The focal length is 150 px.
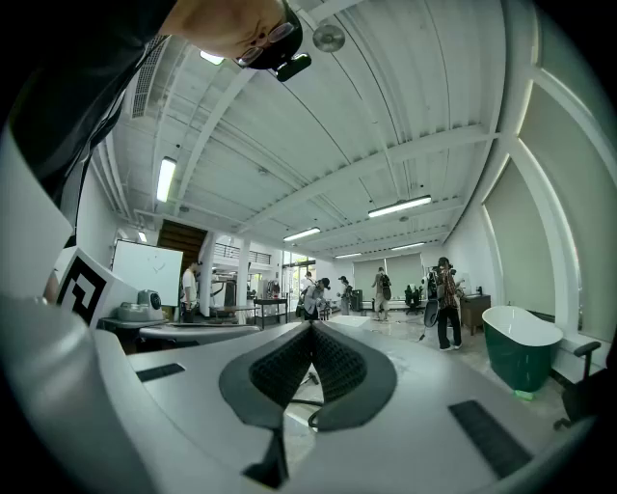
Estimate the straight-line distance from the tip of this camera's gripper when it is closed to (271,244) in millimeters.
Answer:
4998

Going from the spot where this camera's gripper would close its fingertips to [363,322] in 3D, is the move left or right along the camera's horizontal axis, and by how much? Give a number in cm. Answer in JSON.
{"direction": "right", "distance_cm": 98.7}

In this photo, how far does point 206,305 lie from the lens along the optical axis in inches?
129.34

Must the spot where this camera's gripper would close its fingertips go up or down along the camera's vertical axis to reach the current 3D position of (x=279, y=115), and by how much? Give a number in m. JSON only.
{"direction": "up", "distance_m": 1.527}

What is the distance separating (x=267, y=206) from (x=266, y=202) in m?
0.182

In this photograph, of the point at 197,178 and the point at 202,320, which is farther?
the point at 202,320

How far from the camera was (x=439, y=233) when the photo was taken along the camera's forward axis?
393.6 cm

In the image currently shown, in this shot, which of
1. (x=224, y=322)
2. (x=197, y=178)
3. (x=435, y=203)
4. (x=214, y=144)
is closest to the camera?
(x=214, y=144)

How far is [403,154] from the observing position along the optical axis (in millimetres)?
1516

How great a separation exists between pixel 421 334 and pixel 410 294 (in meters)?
2.394

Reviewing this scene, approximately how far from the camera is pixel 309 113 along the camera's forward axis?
1.252 metres

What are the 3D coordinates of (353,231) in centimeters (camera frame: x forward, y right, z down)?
(392.8, 117.3, -50.6)

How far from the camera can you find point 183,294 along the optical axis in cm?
226.7

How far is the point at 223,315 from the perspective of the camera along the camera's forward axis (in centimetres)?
363.2

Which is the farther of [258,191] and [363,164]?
[258,191]

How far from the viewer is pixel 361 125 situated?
1369mm

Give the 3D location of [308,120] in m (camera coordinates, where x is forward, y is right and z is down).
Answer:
(1.331, -0.032, -1.456)

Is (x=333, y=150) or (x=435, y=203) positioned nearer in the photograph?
(x=333, y=150)

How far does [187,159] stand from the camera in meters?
1.636

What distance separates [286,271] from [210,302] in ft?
8.902

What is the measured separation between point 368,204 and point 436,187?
1.442 metres

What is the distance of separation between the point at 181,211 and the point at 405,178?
4.795 metres

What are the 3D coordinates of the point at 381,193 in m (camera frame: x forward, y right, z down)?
(2.598, 1.377, -1.095)

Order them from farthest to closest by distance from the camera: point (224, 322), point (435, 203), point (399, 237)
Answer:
1. point (399, 237)
2. point (224, 322)
3. point (435, 203)

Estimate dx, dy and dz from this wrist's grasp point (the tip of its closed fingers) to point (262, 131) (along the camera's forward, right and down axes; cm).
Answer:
(133.7, -57.6, -148.0)

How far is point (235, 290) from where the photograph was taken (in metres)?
4.137

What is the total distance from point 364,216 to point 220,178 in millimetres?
3294
